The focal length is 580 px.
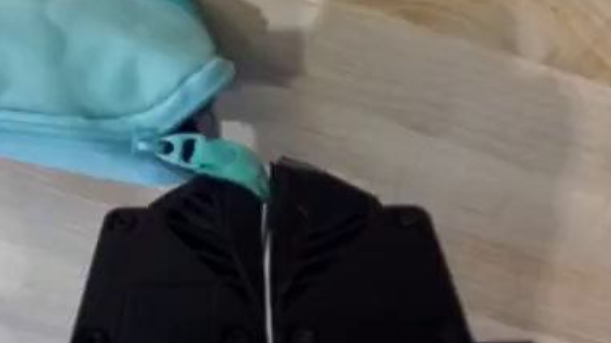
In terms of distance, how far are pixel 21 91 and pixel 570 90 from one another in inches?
8.43

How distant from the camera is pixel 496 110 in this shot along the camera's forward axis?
25.8cm

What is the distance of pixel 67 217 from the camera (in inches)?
11.85

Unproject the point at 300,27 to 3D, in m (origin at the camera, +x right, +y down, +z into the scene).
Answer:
(-0.002, -0.060, 0.241)

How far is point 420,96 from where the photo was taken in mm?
256

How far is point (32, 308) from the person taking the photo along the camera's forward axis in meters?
0.339

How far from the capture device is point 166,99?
0.200m

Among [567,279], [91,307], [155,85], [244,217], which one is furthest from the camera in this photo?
[567,279]

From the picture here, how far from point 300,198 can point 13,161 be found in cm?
17.8

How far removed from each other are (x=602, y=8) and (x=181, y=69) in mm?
165

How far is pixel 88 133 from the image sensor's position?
0.198 m

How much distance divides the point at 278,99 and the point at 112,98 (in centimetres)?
8.1

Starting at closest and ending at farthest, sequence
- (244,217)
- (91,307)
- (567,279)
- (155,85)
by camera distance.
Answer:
(91,307)
(244,217)
(155,85)
(567,279)

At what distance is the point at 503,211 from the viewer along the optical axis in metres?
0.285

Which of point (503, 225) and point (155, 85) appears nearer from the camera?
point (155, 85)

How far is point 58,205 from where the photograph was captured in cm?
29.7

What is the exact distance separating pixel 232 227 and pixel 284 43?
104mm

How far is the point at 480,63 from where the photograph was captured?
24.6 cm

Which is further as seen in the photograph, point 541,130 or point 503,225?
point 503,225

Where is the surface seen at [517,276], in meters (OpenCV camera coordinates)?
(0.106, 0.052, 0.305)

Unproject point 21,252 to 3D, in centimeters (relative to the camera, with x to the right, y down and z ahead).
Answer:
(-15.7, 4.5, 31.6)

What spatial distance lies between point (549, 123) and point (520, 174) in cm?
2.7

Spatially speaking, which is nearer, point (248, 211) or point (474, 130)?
point (248, 211)
